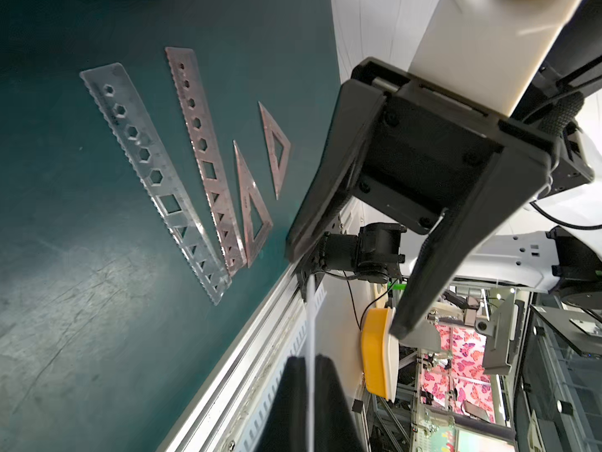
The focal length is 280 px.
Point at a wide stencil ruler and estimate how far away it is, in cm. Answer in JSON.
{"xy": [108, 83], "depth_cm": 18.9}
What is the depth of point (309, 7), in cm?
46.8
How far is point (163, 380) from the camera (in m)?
0.230
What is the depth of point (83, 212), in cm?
17.6
